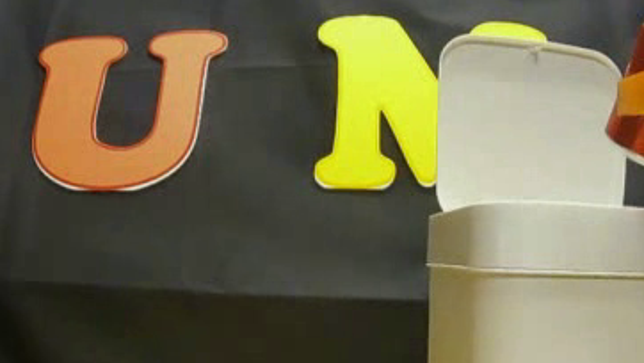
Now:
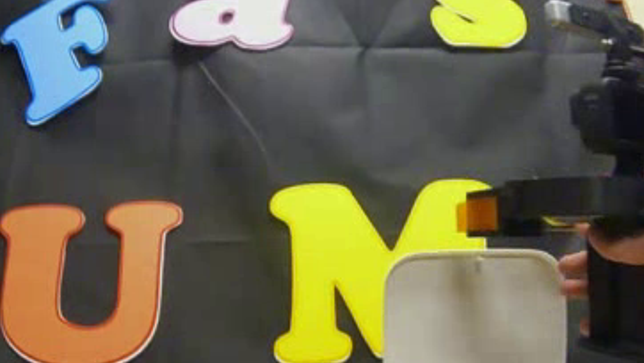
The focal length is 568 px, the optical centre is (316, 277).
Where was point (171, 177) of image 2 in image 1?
[218, 10]
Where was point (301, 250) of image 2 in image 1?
[348, 75]
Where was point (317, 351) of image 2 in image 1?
[359, 175]
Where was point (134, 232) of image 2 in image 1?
[177, 58]
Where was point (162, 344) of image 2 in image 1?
[198, 163]
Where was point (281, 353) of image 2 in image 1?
[322, 175]
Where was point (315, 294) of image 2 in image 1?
[360, 118]
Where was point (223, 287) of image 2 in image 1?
[264, 109]
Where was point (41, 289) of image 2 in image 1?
[78, 113]
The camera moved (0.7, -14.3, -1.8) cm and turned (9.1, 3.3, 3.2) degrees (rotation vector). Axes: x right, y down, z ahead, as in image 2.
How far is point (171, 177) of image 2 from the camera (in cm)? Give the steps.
In image 1: (218, 10)
Lens distortion: too large to triangulate
Depth by eye ≈ 80.9 cm
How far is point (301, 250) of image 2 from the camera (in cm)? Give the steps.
In image 1: (348, 75)
Lens distortion: too large to triangulate
Depth by eye ≈ 78.5 cm
